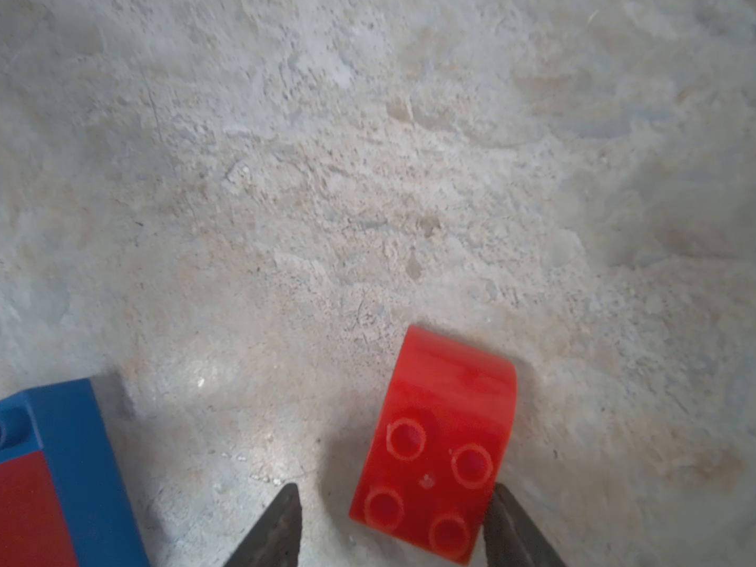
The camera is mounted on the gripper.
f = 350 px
Where should a robot be, left or right of the blue brick located at x=66, y=445, to push it away from the side edge of the picture it's nearest? -> Left
Suppose the blue brick located at x=66, y=445 gets flicked horizontally so it crosses the whole picture before leaving. Does it go left or right? -> Right
